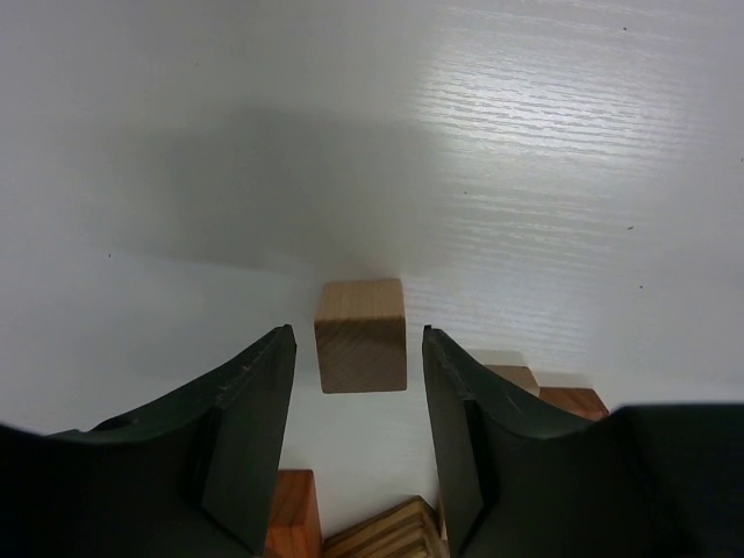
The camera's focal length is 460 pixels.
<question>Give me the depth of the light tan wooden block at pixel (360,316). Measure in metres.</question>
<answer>0.147 metres</answer>
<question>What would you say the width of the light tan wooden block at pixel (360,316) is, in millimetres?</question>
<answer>29 millimetres</answer>
